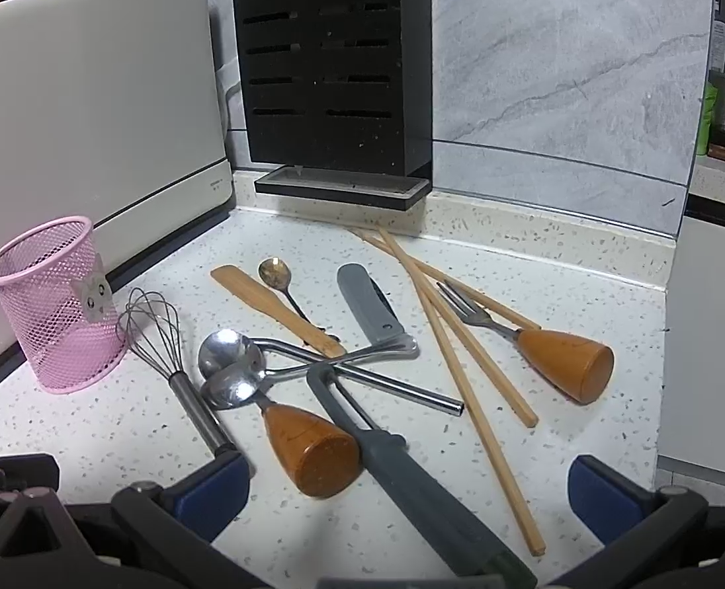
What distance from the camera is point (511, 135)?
14.77 inches

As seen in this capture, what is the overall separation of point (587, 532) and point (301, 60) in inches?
15.12

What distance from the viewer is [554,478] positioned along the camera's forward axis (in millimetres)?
219

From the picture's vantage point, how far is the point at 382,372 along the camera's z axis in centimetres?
30.1

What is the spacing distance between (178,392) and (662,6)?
41.3cm

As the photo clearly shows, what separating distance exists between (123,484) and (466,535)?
0.606ft

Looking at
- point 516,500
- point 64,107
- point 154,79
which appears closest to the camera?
point 516,500

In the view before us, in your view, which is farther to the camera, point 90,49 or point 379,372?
point 90,49

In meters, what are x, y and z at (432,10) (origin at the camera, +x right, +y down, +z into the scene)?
(0.050, -0.232, 0.352)

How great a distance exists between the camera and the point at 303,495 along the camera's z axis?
227mm

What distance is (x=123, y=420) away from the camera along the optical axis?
279 mm

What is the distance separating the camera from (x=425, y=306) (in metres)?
0.352

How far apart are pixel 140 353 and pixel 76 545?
0.985 feet

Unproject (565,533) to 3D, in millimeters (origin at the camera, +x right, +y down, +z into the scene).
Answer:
(91, 108, 192)

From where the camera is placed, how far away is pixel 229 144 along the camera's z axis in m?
0.530

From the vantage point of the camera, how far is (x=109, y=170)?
0.388m

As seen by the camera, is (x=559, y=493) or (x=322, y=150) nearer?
(x=559, y=493)

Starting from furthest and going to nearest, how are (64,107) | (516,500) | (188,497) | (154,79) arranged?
(154,79) → (64,107) → (516,500) → (188,497)

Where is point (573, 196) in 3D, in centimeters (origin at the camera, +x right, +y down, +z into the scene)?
(17.0, -8.3, 37.3)

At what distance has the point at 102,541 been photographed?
0.075 meters

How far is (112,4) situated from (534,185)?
396 mm

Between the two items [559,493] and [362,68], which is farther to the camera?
[362,68]

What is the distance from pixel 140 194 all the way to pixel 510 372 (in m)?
0.359
